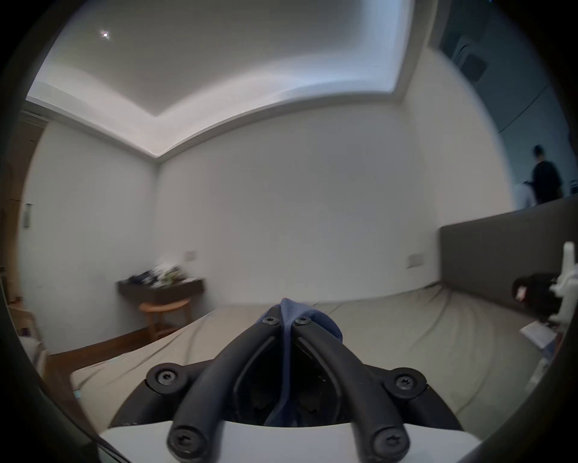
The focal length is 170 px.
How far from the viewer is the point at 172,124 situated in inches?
65.21

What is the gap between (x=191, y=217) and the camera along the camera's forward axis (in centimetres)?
168.4

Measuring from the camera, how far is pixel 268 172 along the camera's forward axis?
1518mm

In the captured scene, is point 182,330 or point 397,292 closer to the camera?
point 182,330

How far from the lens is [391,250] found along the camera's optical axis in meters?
1.244

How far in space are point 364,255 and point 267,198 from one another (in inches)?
37.82

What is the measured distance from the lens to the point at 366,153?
1.334m

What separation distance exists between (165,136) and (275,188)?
1947 millimetres

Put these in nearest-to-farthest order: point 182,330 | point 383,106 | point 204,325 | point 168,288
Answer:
point 182,330 < point 204,325 < point 168,288 < point 383,106

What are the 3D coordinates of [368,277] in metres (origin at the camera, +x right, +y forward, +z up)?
(0.645, 1.269, -0.366)

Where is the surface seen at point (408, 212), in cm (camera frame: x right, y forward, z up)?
(100.8, 122.5, 17.0)

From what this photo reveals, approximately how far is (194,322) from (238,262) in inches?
26.41

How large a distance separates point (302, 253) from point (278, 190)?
59.5 cm

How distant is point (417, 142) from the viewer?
1.214 m

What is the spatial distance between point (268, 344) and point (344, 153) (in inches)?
62.77

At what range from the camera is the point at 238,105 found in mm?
1581

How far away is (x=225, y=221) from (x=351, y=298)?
4.351ft

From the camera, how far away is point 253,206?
1524 mm

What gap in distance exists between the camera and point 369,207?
130.7 cm

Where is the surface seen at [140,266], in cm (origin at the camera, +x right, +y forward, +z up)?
(-185.7, 158.9, -42.4)

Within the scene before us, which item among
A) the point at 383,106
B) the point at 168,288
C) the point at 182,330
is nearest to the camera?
the point at 182,330

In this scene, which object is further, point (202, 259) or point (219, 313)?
point (202, 259)
